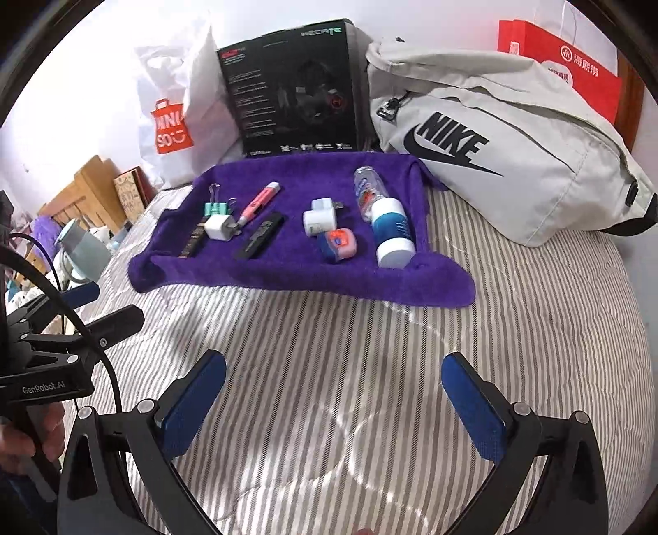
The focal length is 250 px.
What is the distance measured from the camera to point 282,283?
234 mm

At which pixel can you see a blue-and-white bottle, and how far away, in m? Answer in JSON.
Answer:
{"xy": [393, 235], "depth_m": 0.219}

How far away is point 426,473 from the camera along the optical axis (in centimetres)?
13.5

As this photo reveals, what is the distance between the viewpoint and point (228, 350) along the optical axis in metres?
0.216

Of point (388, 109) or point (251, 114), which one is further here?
point (251, 114)

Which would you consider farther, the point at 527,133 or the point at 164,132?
the point at 164,132

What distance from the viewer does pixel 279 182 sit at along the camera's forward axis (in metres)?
0.353

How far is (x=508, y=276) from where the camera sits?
22.3 centimetres

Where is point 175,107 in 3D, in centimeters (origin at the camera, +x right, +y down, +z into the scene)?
(-25.5, -27.8, 27.4)

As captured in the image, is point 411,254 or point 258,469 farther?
point 411,254

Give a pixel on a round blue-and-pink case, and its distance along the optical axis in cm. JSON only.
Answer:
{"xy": [338, 245], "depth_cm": 24.2}

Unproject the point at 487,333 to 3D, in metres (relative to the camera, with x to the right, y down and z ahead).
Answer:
(0.137, 0.048, 0.192)

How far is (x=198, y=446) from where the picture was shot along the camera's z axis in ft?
0.529

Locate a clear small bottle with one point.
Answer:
(366,191)

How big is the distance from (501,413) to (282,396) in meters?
0.168

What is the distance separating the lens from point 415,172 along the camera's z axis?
28.2 cm

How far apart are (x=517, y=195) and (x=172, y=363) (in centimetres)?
39.8

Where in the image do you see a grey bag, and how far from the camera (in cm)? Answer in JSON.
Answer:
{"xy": [506, 148], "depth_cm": 18.7}

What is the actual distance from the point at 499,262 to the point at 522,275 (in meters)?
0.032

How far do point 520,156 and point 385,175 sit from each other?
0.181 m

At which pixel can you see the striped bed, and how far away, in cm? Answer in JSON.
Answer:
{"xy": [313, 371], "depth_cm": 19.7}

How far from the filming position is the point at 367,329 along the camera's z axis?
0.213 metres
